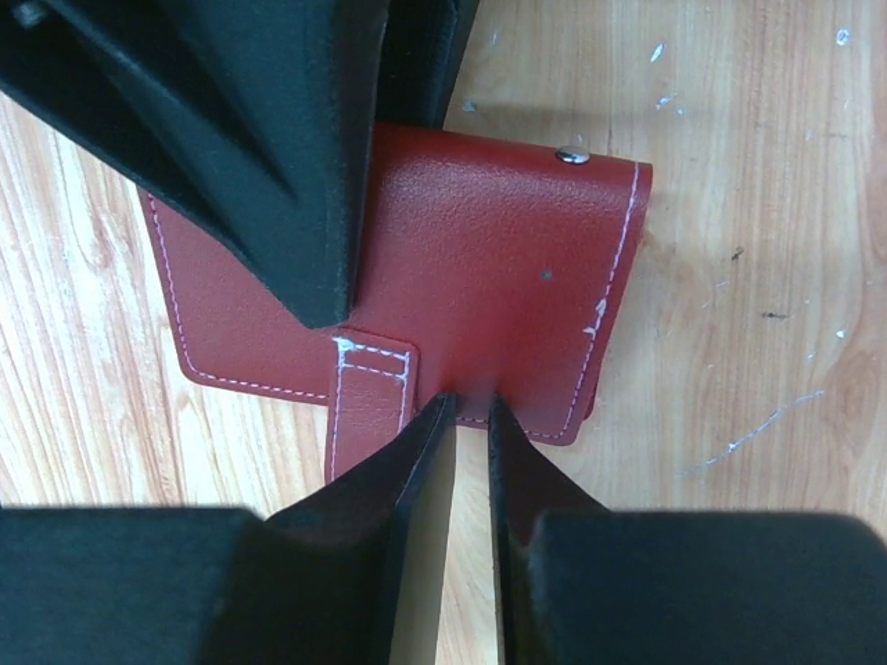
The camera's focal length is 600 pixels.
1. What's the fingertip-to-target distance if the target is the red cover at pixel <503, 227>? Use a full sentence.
The Euclidean distance from the gripper fingertips to the red cover at pixel <503, 227> is 4.9 centimetres.
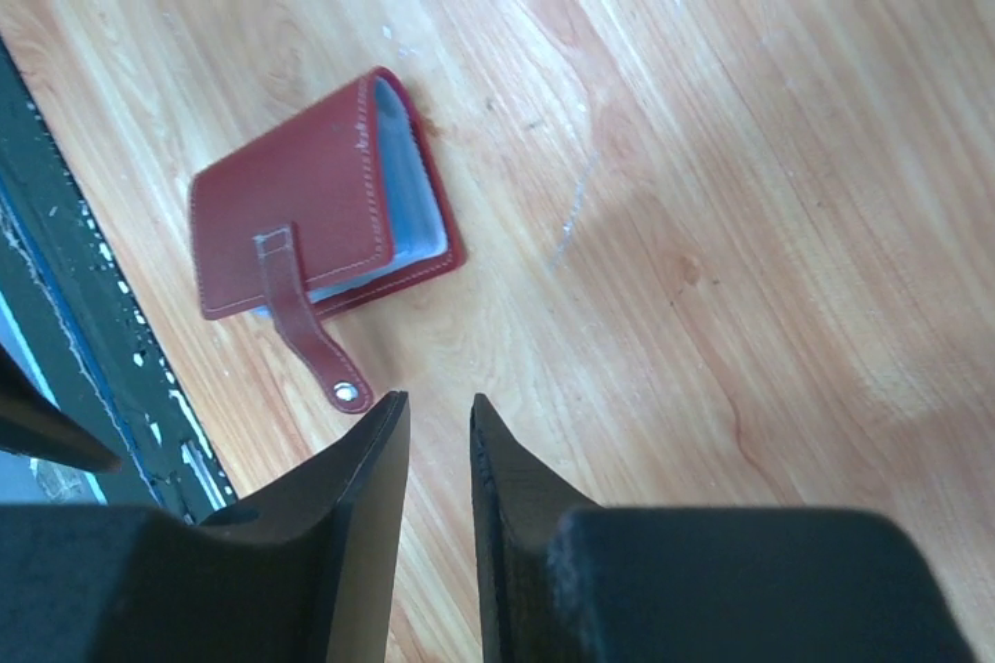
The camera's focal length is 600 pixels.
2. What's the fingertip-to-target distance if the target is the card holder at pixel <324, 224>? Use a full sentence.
The Euclidean distance from the gripper fingertips to the card holder at pixel <324, 224> is 9.3 centimetres.
